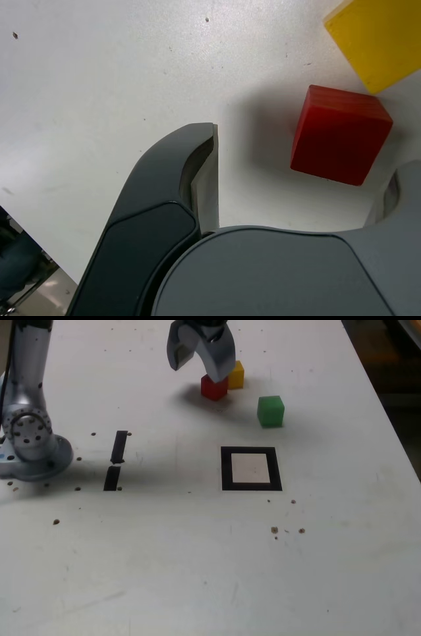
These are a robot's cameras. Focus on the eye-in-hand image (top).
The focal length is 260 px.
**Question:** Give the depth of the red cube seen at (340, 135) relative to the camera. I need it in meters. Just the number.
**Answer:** 0.130

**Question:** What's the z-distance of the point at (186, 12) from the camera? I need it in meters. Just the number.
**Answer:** 0.161

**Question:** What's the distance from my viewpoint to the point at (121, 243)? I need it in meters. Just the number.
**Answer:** 0.068

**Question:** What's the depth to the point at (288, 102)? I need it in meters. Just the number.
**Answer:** 0.168

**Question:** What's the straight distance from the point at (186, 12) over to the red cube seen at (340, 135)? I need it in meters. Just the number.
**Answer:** 0.118

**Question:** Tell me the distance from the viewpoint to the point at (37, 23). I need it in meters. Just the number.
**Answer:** 0.202

